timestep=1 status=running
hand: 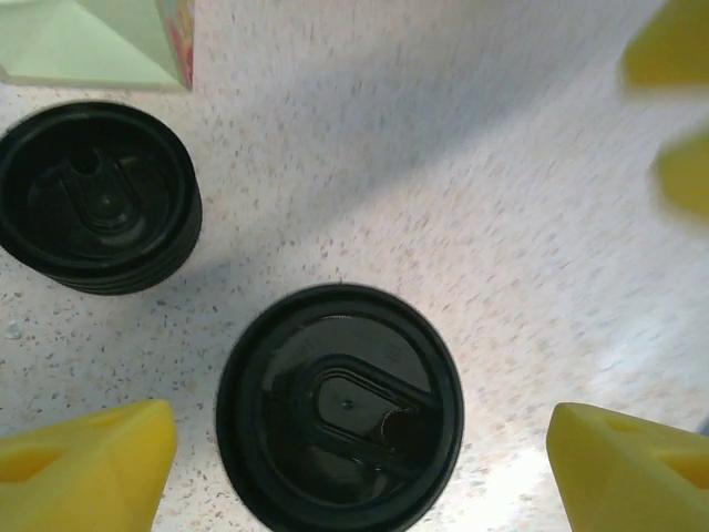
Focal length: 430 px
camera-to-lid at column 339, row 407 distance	0.14 meters
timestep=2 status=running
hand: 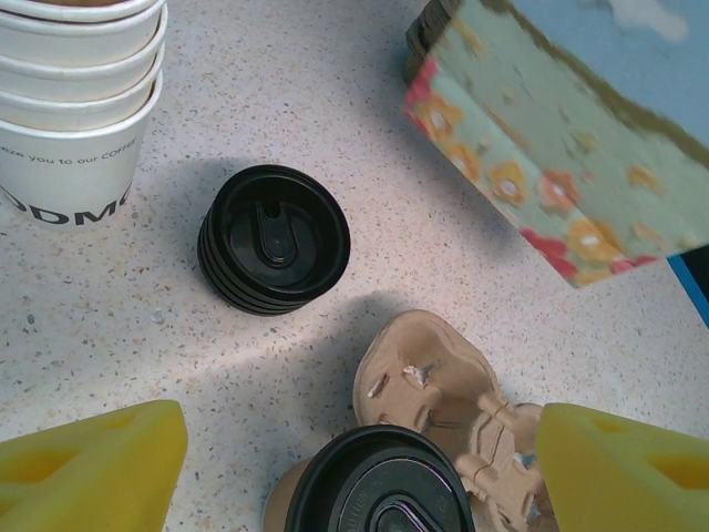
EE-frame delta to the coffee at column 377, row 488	0.01 meters right, 0.09 meters down, 0.05 meters forward
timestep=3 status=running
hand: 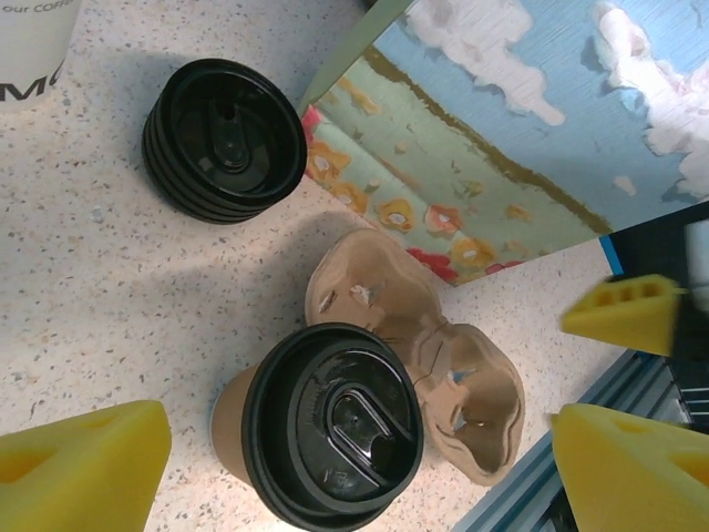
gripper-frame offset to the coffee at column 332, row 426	0.01 meters left, 0.07 meters down, 0.06 meters forward
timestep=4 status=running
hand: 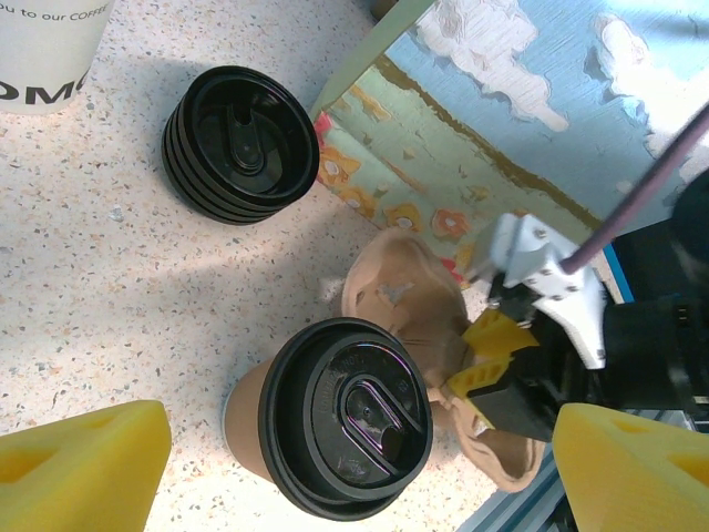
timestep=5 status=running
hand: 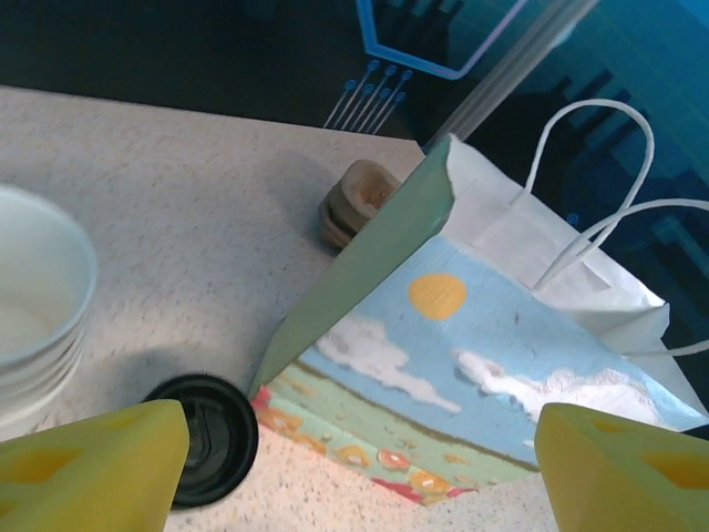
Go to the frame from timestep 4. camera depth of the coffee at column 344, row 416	0.18 meters
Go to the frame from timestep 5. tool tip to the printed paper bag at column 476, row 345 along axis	0.13 meters
